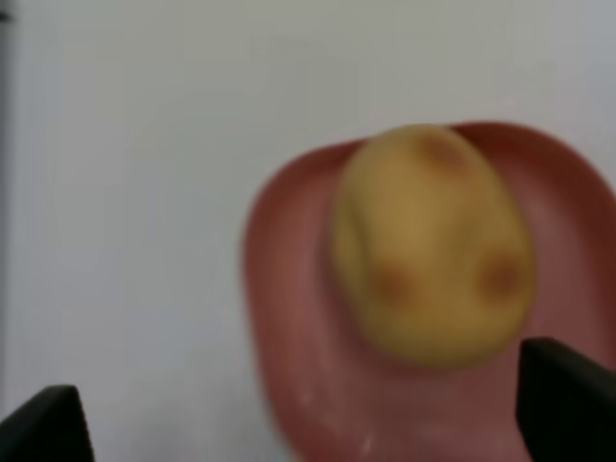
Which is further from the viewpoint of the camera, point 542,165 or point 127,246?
point 127,246

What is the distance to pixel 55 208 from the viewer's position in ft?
1.07

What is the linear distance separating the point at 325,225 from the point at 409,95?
6.6 cm

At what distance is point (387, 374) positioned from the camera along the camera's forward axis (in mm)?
251

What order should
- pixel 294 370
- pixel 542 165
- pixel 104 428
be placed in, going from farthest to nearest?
1. pixel 104 428
2. pixel 294 370
3. pixel 542 165

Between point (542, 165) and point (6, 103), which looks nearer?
point (542, 165)

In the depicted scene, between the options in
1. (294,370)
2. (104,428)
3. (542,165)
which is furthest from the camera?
(104,428)

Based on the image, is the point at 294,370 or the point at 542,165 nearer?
the point at 542,165

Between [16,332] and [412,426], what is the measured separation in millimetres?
231

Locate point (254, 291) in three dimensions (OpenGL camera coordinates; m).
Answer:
(-0.028, -0.027, -0.276)

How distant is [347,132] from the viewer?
0.26 meters

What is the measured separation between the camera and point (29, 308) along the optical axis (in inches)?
13.09

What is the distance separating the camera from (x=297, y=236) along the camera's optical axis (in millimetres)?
268

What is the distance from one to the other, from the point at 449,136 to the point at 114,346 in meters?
0.20

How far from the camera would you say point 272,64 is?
0.27 meters

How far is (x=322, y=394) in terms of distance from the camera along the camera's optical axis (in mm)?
263

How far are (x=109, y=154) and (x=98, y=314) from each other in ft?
0.28

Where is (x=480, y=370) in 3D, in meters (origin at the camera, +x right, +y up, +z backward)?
(0.067, -0.054, -0.236)

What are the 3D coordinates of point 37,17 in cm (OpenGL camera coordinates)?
(-15.4, 12.1, -32.8)

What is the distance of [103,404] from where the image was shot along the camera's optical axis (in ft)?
1.04

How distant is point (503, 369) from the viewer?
0.23m

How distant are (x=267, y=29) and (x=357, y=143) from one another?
0.07 m

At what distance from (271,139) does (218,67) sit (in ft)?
0.15
